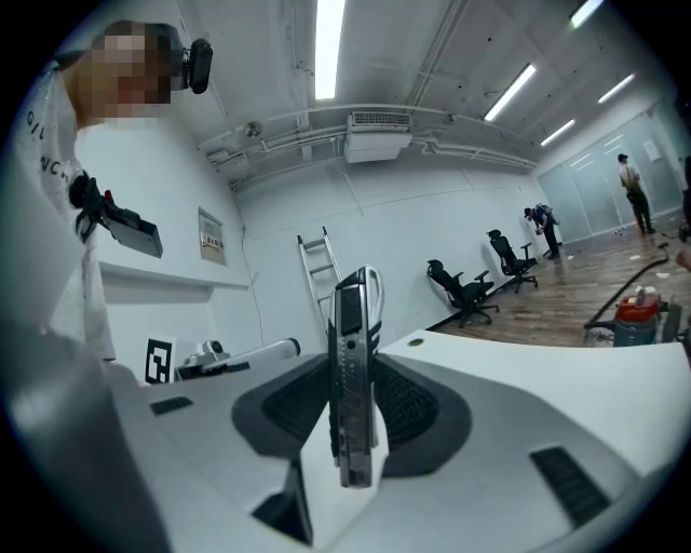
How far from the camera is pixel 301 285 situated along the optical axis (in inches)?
85.36

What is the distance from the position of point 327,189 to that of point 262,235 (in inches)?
48.30

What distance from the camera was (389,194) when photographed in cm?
254.0

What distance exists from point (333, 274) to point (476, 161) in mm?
4657

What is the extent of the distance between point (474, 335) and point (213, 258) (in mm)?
3233

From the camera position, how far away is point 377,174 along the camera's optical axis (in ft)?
8.416

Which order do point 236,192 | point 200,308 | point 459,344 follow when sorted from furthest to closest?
point 236,192 → point 200,308 → point 459,344

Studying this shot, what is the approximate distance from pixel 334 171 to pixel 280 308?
231.8cm

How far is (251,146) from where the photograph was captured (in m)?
1.662

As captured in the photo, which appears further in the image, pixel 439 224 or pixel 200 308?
pixel 439 224

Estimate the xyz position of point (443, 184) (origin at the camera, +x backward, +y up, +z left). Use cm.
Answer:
(-275.8, 181.2, -189.9)

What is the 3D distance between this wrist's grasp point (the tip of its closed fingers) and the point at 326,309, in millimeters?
2075

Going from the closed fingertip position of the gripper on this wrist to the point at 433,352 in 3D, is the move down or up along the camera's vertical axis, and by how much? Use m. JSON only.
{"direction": "down", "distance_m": 0.213}

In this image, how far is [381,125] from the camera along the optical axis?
5.810 feet

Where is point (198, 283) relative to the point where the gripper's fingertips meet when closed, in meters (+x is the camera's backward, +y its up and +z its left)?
(-1.038, -0.028, 1.328)

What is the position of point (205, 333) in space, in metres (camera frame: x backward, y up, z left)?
(-1.106, -0.513, 1.243)

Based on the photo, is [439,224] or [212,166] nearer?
[212,166]

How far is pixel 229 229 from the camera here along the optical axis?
1.832m

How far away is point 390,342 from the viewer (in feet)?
7.263

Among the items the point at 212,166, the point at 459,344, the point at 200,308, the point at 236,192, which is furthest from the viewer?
the point at 236,192

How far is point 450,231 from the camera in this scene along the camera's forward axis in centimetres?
262.1

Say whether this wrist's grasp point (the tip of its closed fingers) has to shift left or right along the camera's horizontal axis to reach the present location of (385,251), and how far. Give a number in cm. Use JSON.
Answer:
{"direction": "right", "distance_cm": 57.0}

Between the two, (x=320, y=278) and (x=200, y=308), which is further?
(x=320, y=278)

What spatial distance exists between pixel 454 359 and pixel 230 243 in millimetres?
2379

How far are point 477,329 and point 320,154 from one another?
3.625m

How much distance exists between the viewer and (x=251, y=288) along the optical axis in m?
2.075

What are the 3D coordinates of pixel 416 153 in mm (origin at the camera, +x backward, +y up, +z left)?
(-2780, 2495, -1401)
